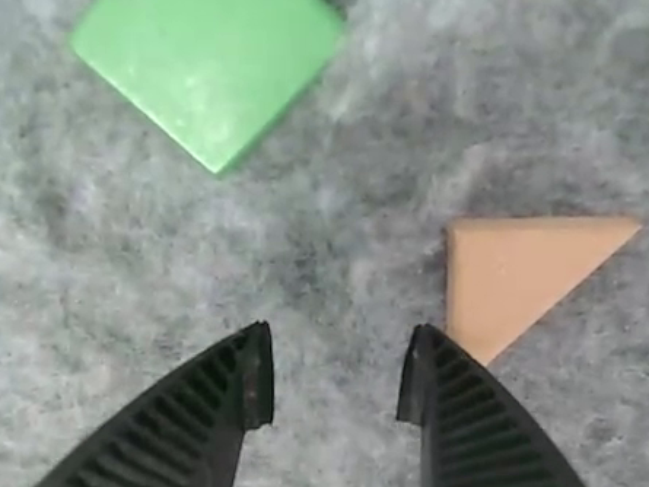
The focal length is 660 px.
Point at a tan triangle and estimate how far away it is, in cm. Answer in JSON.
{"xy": [519, 271], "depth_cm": 12.5}
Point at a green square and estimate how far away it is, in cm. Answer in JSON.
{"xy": [207, 31], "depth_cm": 11.0}
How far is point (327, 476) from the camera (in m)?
0.148
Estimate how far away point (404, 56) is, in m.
0.121
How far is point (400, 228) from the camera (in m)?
0.131
